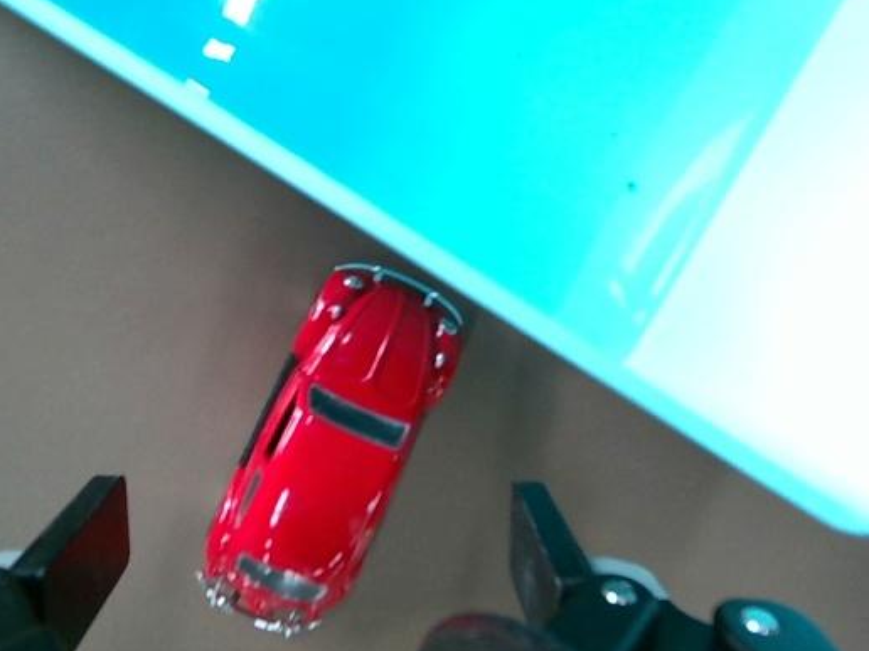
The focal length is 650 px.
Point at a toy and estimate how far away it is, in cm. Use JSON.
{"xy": [371, 364], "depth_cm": 15.1}
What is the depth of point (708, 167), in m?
0.174
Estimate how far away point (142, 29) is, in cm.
16.3
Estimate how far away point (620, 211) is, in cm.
17.3
